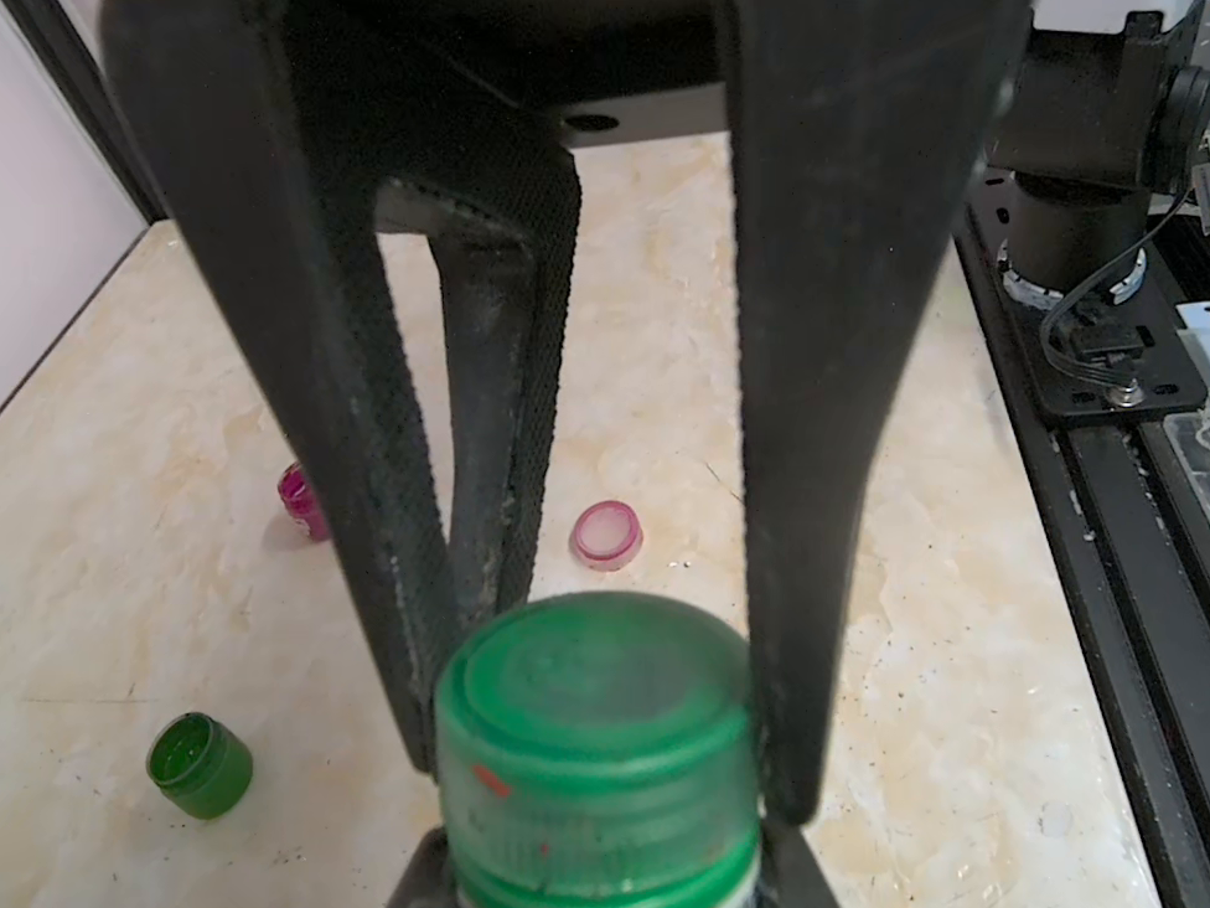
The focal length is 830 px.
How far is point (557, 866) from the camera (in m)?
0.074
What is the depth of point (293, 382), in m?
0.082
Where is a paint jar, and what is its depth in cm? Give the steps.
Location: (599, 789)
Edge pixels: (453, 862), (758, 843)
Apparent span = √((758 - 453)² + (862 - 843)²) = 306 px
Real span ≈ 2.9 cm
Distance = focal length · real span / apparent span = 830 · 2.9 / 306 = 7.9 cm
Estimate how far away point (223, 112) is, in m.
0.074
